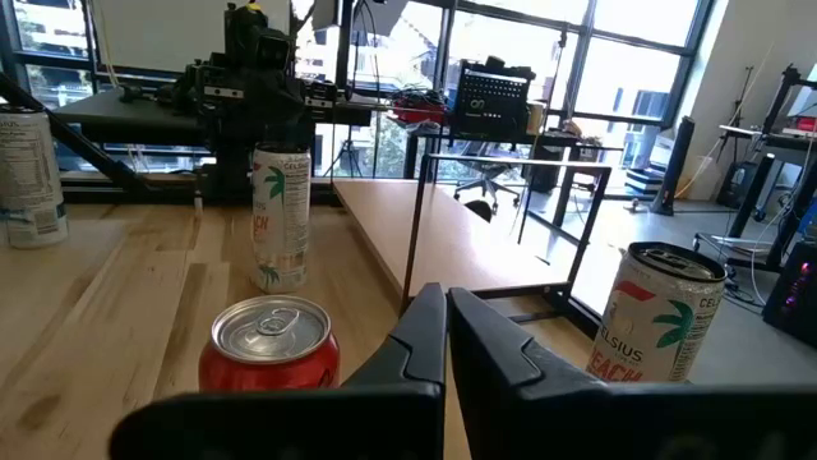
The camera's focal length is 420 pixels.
<question>Assuming the white can at (282, 168) and the red can at (271, 350) were identical in real size, which would cover fewer pixels, the red can at (271, 350) or the white can at (282, 168)?
1: the red can
2: the white can</question>
<answer>2</answer>
<question>First claim: the red can at (271, 350) is not nearer the camera than the white can at (282, 168). Second claim: the white can at (282, 168) is not nearer the camera than the red can at (271, 350). Which is mistaken, the second claim or the first claim?
1: the first claim
2: the second claim</question>
<answer>1</answer>
<question>If the hand sits mid-frame, which side of it, left or right, has more room to spare because of the white can at (282, 168)?
1: right
2: left</question>
<answer>1</answer>
<question>Which way should the red can at (271, 350) slide to reach the farther side edge of the photo, left or right?
1: left
2: right</question>
<answer>2</answer>
<question>If pixel rows were numbered from the bottom of the photo upward, which of the red can at (271, 350) or the white can at (282, 168) would sit on a higher-numbered row?
1: the red can
2: the white can</question>
<answer>2</answer>
